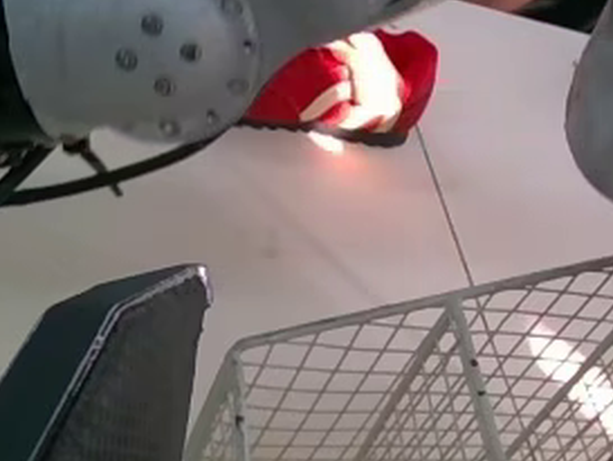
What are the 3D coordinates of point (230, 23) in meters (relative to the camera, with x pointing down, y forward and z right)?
(-0.054, 0.237, -0.019)

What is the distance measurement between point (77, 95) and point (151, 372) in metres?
0.171

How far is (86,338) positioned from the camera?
0.077m

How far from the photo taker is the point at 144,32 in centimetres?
23.4

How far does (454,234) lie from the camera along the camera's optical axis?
0.530 metres

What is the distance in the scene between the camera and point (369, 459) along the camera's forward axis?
38.9 cm

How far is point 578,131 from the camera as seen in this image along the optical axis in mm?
201

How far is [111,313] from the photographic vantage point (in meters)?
0.081

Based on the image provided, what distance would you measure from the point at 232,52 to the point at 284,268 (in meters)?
0.232

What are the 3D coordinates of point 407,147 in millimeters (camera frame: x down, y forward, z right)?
(-55, 572, 66)

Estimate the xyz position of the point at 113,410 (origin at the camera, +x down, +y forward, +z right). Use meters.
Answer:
(0.015, 0.077, -0.016)

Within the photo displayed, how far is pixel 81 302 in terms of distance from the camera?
0.084m

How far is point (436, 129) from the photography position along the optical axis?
597mm

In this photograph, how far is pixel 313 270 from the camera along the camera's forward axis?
467mm

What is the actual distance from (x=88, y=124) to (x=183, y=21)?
4.2cm
